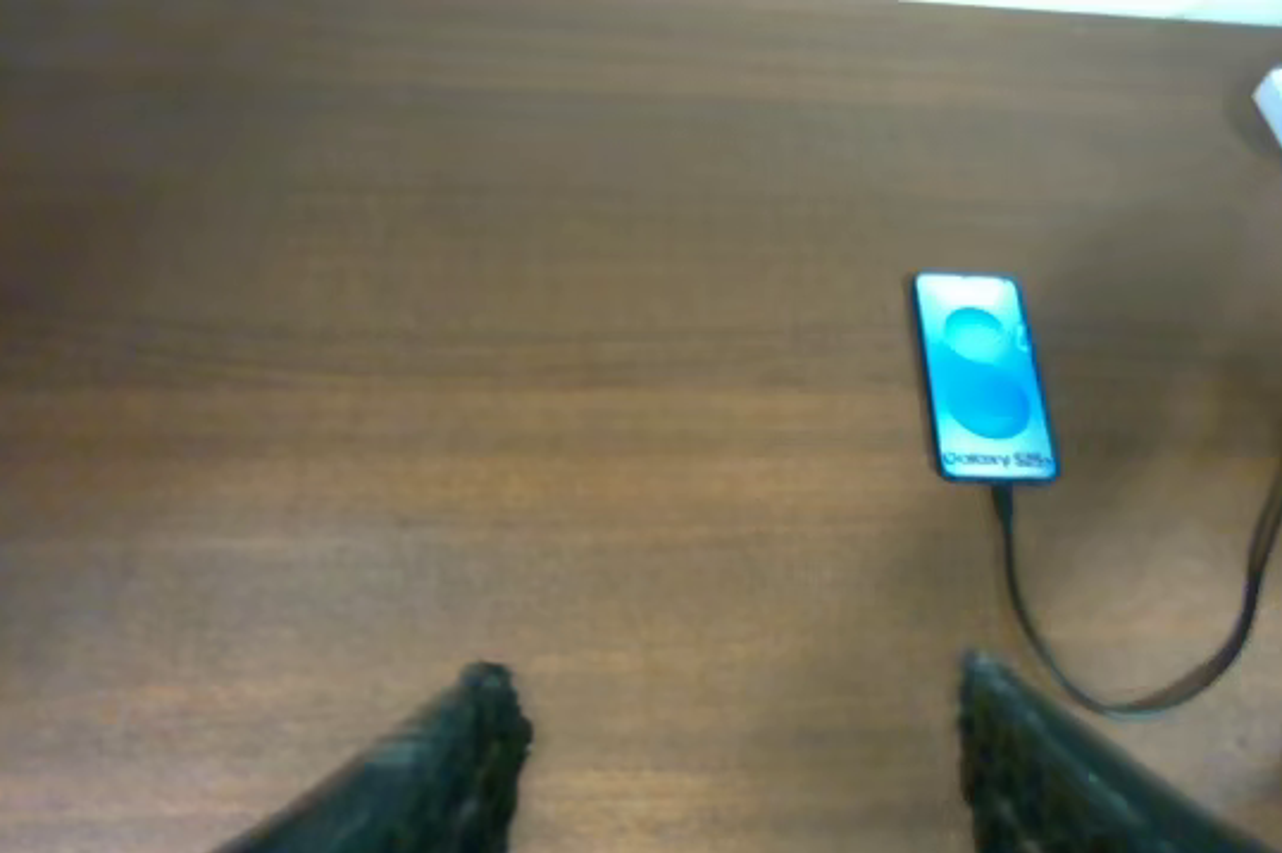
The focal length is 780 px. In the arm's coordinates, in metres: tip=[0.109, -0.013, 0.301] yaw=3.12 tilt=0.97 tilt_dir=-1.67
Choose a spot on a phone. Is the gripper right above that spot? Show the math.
Phone: at (992, 432)
Going straight down, the gripper lands at: (666, 821)
Error right in the image ≈ 0.191 m
Error up in the image ≈ 0.220 m
Image right, in the arm's axes = (cos(yaw), sin(yaw)) = (cos(3.12), sin(3.12)) = (-1.000, 0.022)
Image up, in the arm's axes = (-sin(yaw), cos(yaw)) = (-0.022, -1.000)
Move = error right × image right + error up × image up = 0.191 × (-1.000, 0.022) + 0.220 × (-0.022, -1.000) = (-0.196, -0.216) m
Target = tip + move = (0.109, -0.013) + (-0.196, -0.216) = (-0.087, -0.229) m
Length of the move = √((-0.196)² + (-0.216)²) = 0.292 m
Lined up (within 0.02 m)? 0.292 ≥ 0.02, so no
